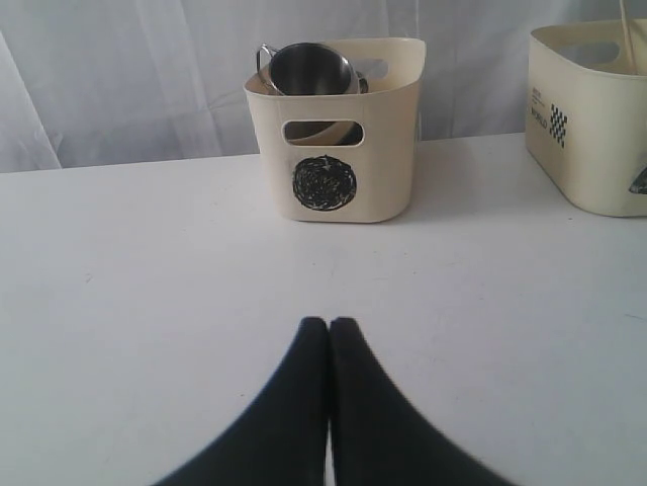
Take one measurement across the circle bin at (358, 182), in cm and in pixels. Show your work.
Real size ≈ 15.7 cm
Edge pixels: (255, 130), (414, 130)
Size in the image = 414 - 255 = 159 px
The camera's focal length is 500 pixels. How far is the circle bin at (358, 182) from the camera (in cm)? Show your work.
Depth = focal length * real size / size in the image = 500 * 15.7 / 159 = 49.4 cm
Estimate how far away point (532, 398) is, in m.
0.319
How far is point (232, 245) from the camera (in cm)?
51.6
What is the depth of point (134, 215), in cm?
59.5
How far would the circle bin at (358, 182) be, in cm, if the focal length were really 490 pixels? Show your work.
Depth = focal length * real size / size in the image = 490 * 15.7 / 159 = 48.4 cm
